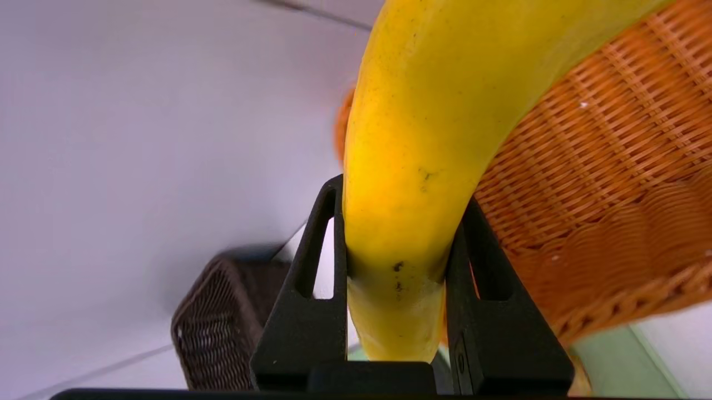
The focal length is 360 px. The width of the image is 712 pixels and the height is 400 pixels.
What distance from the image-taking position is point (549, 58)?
0.06m

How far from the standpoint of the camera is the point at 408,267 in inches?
3.70

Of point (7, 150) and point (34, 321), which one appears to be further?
point (34, 321)

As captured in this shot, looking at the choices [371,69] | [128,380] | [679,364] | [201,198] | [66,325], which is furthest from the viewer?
[128,380]

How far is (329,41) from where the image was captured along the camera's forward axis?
0.702 feet

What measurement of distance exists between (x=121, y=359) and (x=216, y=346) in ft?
0.80

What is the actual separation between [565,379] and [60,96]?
227 millimetres

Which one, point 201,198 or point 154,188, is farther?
point 201,198

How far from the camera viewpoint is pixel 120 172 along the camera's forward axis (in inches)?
9.31

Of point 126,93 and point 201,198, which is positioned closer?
point 126,93

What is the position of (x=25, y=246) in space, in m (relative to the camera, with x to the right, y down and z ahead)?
(-0.246, 0.033, 0.264)

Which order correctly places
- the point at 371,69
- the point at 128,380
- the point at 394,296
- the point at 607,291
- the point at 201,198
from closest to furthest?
the point at 371,69
the point at 394,296
the point at 607,291
the point at 201,198
the point at 128,380

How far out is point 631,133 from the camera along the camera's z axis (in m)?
0.21

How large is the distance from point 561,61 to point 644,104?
188 mm

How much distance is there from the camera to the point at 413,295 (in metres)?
0.10

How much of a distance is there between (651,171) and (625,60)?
0.06 metres

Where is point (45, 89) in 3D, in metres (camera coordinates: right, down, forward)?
(-0.146, -0.053, 0.167)

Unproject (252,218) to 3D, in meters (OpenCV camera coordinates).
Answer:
(-0.114, 0.017, 0.387)

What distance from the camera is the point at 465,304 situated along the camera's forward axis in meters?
0.08

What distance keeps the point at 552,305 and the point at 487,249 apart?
0.13 m

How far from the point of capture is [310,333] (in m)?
0.07

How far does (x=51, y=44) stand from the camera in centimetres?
15.0
